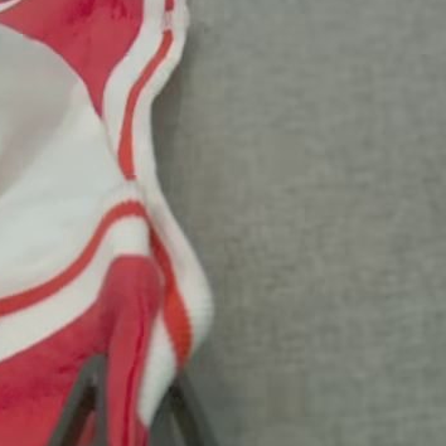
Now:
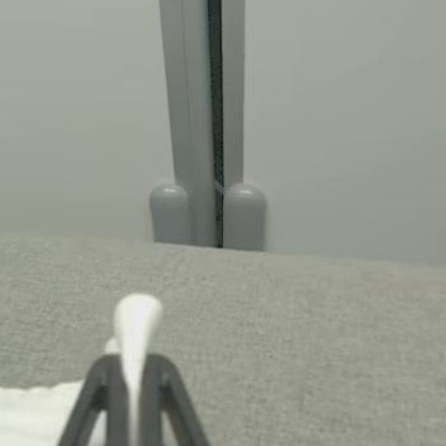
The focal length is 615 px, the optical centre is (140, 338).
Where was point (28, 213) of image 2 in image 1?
out of view
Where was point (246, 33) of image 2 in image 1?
out of view
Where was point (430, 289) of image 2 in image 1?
out of view
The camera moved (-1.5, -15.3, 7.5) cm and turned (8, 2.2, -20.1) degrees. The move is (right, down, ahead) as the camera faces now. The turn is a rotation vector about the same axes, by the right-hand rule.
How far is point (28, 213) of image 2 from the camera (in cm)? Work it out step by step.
Same point in image 1: out of view, so can't triangulate
Estimated depth ≈ 65.4 cm
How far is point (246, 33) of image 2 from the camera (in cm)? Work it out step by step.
Same point in image 1: out of view, so can't triangulate
Estimated depth ≈ 47.8 cm
